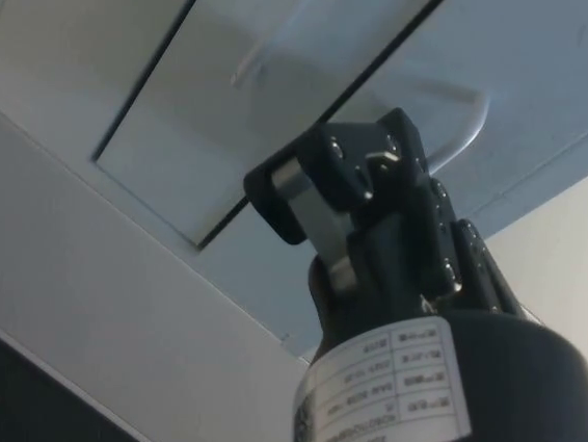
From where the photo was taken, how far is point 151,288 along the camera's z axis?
53.90 inches

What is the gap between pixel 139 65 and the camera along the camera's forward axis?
31.9 cm

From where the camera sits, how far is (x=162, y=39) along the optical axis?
307mm

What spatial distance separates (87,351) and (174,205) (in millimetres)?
1177

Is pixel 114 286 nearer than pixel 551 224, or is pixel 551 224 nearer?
pixel 551 224

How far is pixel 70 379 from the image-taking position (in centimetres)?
145.0

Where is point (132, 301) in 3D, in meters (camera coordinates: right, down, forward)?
(-0.350, 0.174, 1.381)

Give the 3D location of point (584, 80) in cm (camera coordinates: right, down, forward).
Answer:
(10.9, -5.3, 23.8)

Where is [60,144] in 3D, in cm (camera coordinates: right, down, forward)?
(-13.4, -4.4, 36.8)

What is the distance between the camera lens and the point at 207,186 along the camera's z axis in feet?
1.120

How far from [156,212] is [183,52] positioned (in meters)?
0.101

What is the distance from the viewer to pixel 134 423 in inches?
57.85

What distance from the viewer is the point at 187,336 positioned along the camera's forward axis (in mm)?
1393

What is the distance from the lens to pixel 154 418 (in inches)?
57.51

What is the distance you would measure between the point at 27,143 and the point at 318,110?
1159 millimetres

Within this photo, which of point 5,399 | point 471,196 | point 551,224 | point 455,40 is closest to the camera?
point 455,40

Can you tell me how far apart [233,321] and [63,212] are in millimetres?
423

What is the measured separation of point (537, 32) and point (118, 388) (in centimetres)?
137.9

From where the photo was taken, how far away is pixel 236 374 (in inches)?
55.46

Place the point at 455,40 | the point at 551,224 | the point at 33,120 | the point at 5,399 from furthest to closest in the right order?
the point at 5,399, the point at 551,224, the point at 33,120, the point at 455,40

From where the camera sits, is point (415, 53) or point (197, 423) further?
point (197, 423)

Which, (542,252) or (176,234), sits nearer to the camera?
(176,234)

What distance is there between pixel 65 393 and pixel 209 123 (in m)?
1.302
